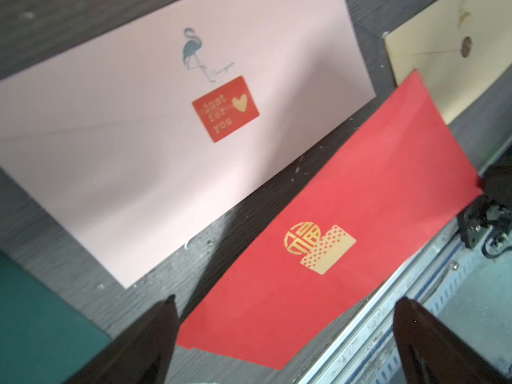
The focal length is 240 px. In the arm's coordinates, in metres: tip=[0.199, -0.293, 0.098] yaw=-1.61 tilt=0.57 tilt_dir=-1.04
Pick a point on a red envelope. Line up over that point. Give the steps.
Red envelope: pixel (396, 182)
Spot straight below the gripper: (222, 237)
Error right in the image: about 0.093 m
Error up in the image: about 0.038 m
Image right, in the arm's axes = (cos(yaw), sin(yaw)) = (cos(-1.61), sin(-1.61)) = (-0.039, -0.999)
Image up, in the arm's axes = (-sin(yaw), cos(yaw)) = (0.999, -0.039)
Move = error right * image right + error up * image up = 0.093 * (-0.039, -0.999) + 0.038 * (0.999, -0.039) = (0.034, -0.094) m
Target = tip + move = (0.199, -0.293) + (0.034, -0.094) = (0.233, -0.387) m
Distance to move = sqrt(0.034^2 + (-0.094)^2) = 0.100 m
Lined up before moving (within 0.02 m)? 0.100 >= 0.02, so no
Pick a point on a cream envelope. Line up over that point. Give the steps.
Cream envelope: pixel (476, 12)
Spot straight below the gripper: (222, 237)
Error right in the image: about 0.265 m
Error up in the image: about 0.181 m
Image right, in the arm's axes = (cos(yaw), sin(yaw)) = (cos(-1.61), sin(-1.61)) = (-0.039, -0.999)
Image up, in the arm's axes = (-sin(yaw), cos(yaw)) = (0.999, -0.039)
Move = error right * image right + error up * image up = 0.265 * (-0.039, -0.999) + 0.181 * (0.999, -0.039) = (0.170, -0.272) m
Target = tip + move = (0.199, -0.293) + (0.170, -0.272) = (0.369, -0.565) m
Distance to move = sqrt(0.170^2 + (-0.272)^2) = 0.321 m
Lined up before moving (within 0.02 m)? 0.321 >= 0.02, so no
